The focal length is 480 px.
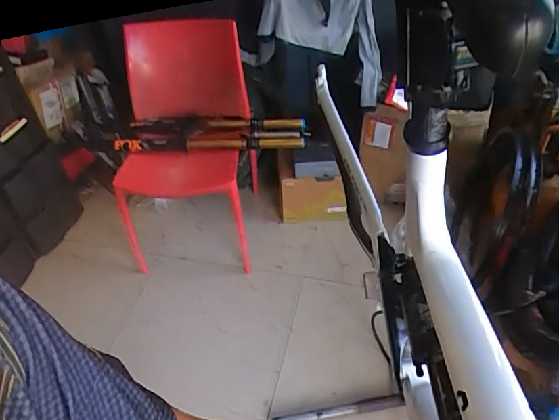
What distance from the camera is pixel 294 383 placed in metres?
1.52

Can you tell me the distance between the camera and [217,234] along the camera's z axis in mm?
2001

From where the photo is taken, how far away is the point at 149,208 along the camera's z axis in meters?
2.00

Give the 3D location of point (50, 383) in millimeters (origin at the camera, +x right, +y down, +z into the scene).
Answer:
(-132, 100, 274)

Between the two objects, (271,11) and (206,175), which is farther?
(271,11)

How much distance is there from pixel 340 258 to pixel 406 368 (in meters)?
1.21

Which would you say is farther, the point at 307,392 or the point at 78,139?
the point at 78,139

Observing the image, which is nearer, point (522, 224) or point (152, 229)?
point (522, 224)

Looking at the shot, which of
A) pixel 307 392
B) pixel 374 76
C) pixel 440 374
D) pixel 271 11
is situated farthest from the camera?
pixel 271 11

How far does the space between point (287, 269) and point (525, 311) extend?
2.807ft

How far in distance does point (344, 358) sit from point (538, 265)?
65.1 centimetres

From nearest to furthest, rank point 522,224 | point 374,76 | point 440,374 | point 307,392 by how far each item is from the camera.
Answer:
1. point 440,374
2. point 522,224
3. point 307,392
4. point 374,76

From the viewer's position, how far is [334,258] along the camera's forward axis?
180.9 cm

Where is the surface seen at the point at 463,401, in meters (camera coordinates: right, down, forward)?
(0.133, 0.137, 0.341)

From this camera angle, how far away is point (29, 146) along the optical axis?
73.08 inches

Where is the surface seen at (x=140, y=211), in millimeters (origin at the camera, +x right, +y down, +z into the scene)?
(-580, 4, 1983)

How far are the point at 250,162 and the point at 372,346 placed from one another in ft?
2.78

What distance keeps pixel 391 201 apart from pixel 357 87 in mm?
601

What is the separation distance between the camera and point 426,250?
0.47 meters

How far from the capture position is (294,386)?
4.980 ft

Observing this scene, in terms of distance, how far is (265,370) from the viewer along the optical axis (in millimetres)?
1566

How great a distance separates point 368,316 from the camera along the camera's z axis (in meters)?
1.59

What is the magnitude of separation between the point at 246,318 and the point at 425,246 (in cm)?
129.4
